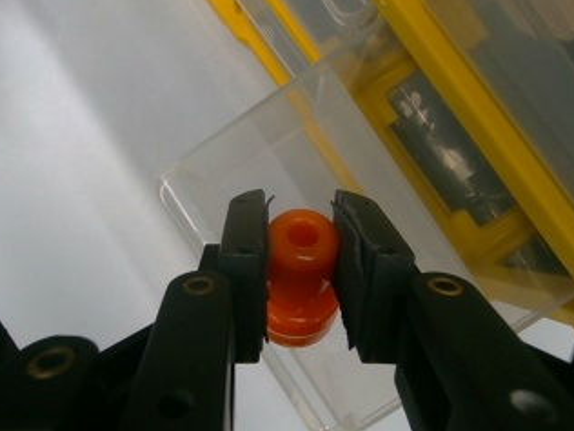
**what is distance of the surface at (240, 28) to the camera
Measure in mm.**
322 millimetres.

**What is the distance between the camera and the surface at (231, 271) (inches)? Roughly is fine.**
3 inches.

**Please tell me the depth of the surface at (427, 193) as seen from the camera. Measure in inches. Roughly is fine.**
9 inches.

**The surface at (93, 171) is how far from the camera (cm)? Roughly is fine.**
34 centimetres.

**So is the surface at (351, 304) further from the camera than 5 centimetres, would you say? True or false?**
True.

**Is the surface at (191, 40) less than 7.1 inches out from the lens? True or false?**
False.

